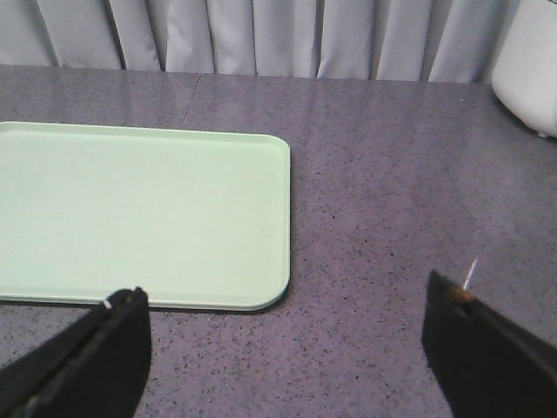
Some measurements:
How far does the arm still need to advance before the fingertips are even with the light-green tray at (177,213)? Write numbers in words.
twenty-nine centimetres
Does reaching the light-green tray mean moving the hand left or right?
left
